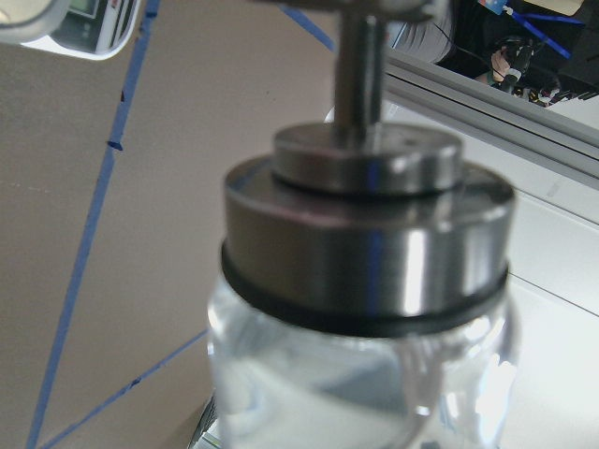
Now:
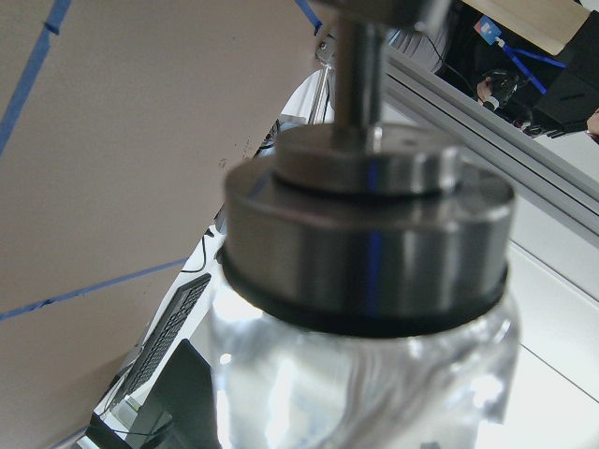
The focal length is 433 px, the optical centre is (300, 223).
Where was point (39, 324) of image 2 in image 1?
[130, 403]
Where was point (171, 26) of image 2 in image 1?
[214, 103]
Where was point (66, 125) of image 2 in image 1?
[135, 224]
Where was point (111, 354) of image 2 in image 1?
[192, 407]
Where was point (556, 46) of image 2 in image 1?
[570, 6]
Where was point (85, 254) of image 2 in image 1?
[162, 329]
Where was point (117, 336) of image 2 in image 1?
[195, 389]
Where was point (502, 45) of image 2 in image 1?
[510, 13]
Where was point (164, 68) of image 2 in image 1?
[211, 142]
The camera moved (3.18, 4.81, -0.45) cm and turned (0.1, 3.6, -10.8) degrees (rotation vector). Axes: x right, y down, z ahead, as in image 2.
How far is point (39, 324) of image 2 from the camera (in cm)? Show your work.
Match in image 1: (130, 403)
Lens distortion: small
Corrected for the turn = (130, 403) rotated by (-0.1, -3.6, 10.8) degrees = (66, 371)
Parallax in y = 371 − 324 = 47 px
Pixels from centre = 371 − 223 = 148 px
Depth = (focal length × move down − pixels from centre × move ahead) ÷ parallax = (433 × 4.81 − 148 × (-0.45)) ÷ 47 = (2082.73 − (-66.6)) ÷ 47 = 2149.33 ÷ 47 = 45.7 cm
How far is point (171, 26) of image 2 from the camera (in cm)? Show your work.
Match in image 1: (214, 103)
Lens distortion: small
Corrected for the turn = (214, 103) rotated by (-0.1, -3.6, 10.8) degrees = (210, 86)
Parallax in y = 86 − 26 = 60 px
Pixels from centre = 86 − 223 = -137 px
Depth = (focal length × move down − pixels from centre × move ahead) ÷ parallax = (433 × 4.81 − (-137) × (-0.45)) ÷ 60 = (2082.73 − 61.65) ÷ 60 = 2021.08 ÷ 60 = 33.7 cm
